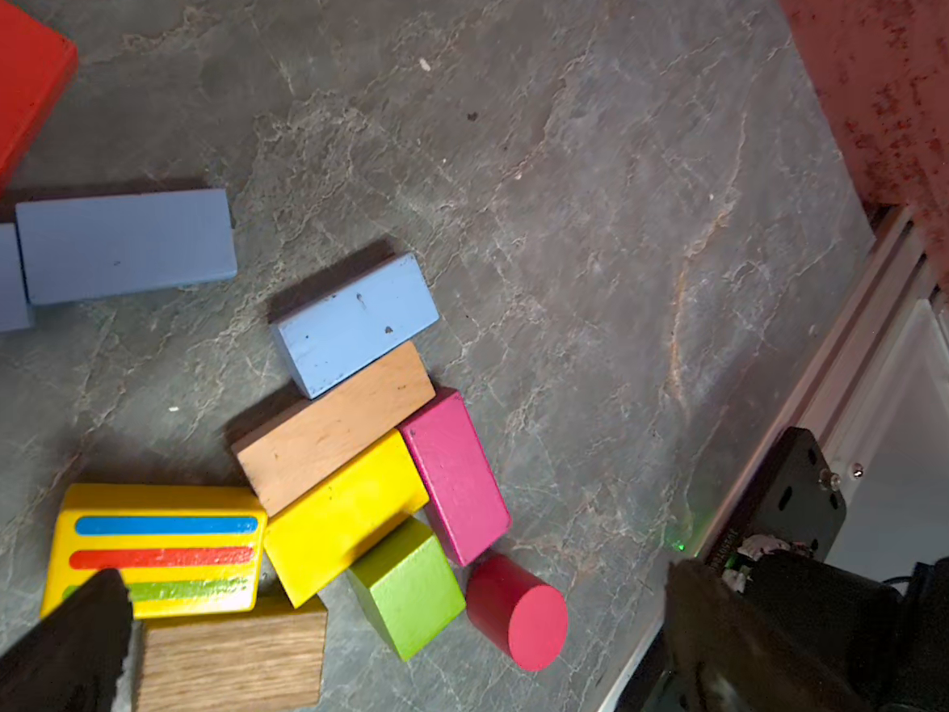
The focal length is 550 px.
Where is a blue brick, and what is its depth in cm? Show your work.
Position in the image: (348, 329)
Endpoints: (285, 364), (428, 288)
Size in pixels = sqrt((428 - 285)**2 + (364 - 288)**2) = 162 px
Physical size ~ 6.1 cm
Distance = focal length * physical size / size in pixels = 550 * 6.1 / 162 = 20.7 cm
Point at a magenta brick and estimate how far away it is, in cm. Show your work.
Position in the image: (466, 511)
Endpoints: (425, 407), (482, 551)
Size in pixels = sqrt((482 - 425)**2 + (551 - 407)**2) = 155 px
Physical size ~ 6.0 cm
Distance = focal length * physical size / size in pixels = 550 * 6.0 / 155 = 21.3 cm
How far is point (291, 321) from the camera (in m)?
0.191
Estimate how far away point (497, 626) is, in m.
0.214
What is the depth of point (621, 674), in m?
0.269
